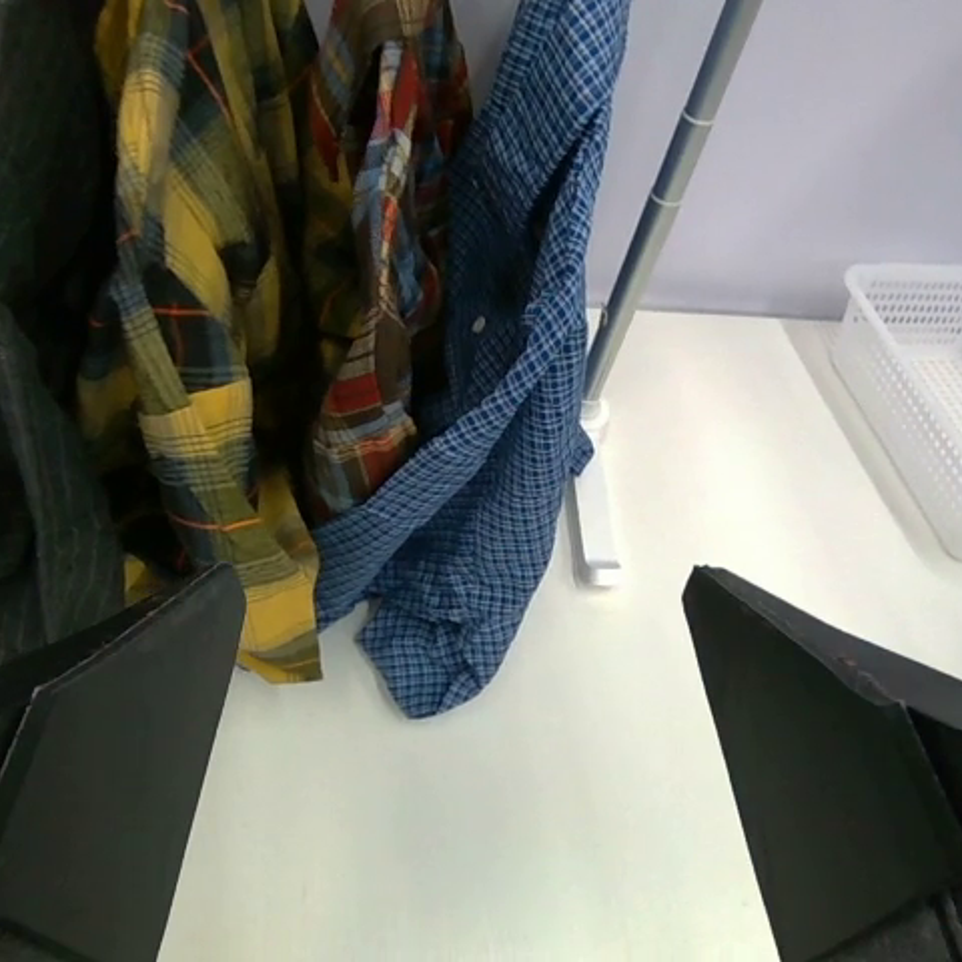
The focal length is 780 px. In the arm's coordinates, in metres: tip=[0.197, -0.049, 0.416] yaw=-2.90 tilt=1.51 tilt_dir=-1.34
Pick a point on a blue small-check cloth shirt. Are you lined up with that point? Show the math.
Blue small-check cloth shirt: at (453, 542)
Where the gripper would land if it went straight down: (338, 918)
Error right in the picture ≈ 0.042 m
Error up in the picture ≈ 0.197 m
Picture right, in the arm's axes = (cos(yaw), sin(yaw)) = (cos(-2.90), sin(-2.90)) = (-0.971, -0.239)
Picture up, in the arm's axes = (-sin(yaw), cos(yaw)) = (0.239, -0.971)
Move = error right × picture right + error up × picture up = 0.042 × (-0.971, -0.239) + 0.197 × (0.239, -0.971) = (0.006, -0.201) m
Goal = tip + move = (0.197, -0.049) + (0.006, -0.201) = (0.203, -0.250) m
Length of the move = √(0.006² + (-0.201)²) = 0.201 m
Lined up (within 0.02 m)? 0.201 ≥ 0.02, so no
